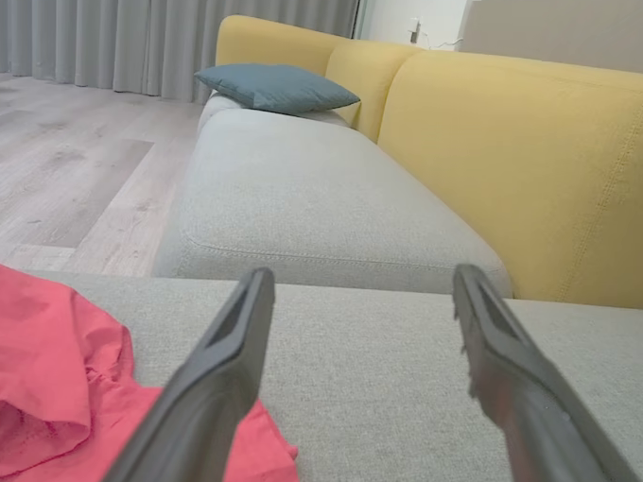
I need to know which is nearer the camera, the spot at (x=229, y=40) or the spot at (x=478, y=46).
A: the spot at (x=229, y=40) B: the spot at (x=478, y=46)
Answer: B
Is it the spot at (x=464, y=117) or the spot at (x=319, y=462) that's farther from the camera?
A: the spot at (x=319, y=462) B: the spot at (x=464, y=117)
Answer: B
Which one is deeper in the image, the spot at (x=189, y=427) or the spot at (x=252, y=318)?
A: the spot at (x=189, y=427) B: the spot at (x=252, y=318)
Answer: B
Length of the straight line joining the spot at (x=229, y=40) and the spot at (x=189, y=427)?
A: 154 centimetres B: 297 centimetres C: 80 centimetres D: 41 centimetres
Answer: B
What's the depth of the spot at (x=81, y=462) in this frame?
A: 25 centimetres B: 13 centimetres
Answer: A
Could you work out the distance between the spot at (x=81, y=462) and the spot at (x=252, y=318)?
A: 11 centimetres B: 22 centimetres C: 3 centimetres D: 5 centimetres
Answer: B
